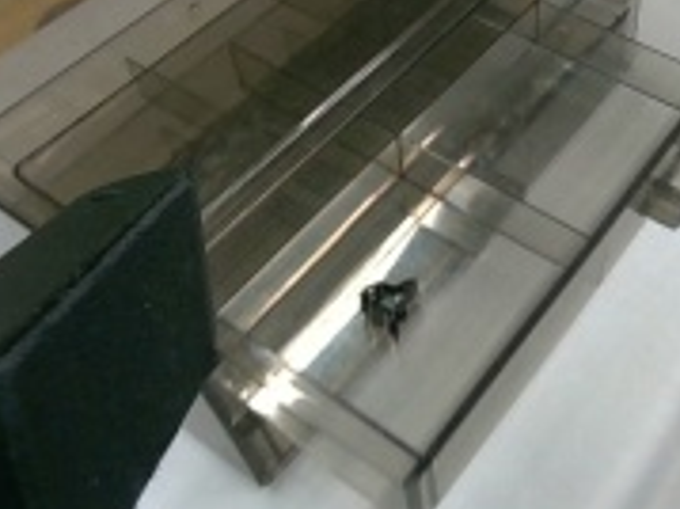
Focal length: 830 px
The camera is separated from point (336, 5) by 28.0 cm.
The camera is separated from point (210, 1) by 30.3 cm.
The camera is separated from point (598, 377) by 26.8 cm.
The camera is separated from point (332, 108) by 21.0 cm.
